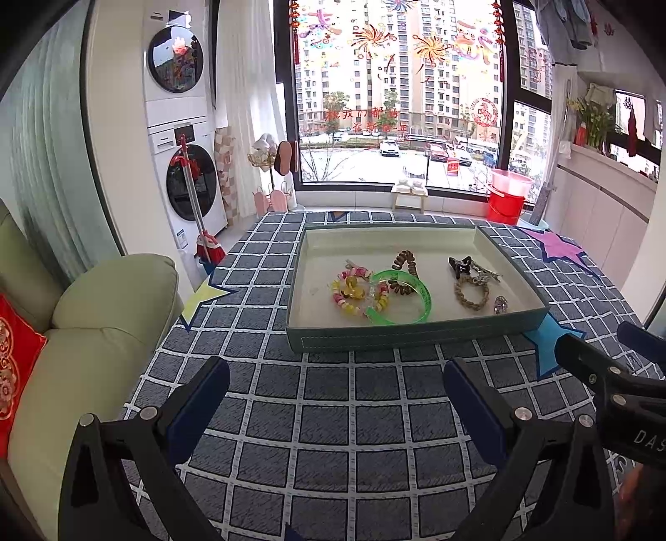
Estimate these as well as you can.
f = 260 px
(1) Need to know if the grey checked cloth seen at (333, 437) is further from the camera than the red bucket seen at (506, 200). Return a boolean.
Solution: false
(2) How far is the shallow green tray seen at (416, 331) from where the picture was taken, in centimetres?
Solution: about 22cm
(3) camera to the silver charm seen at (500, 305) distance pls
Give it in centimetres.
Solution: about 26cm
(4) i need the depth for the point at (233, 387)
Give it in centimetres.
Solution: about 20cm
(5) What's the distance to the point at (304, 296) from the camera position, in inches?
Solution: about 12in
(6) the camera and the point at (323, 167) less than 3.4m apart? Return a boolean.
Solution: true
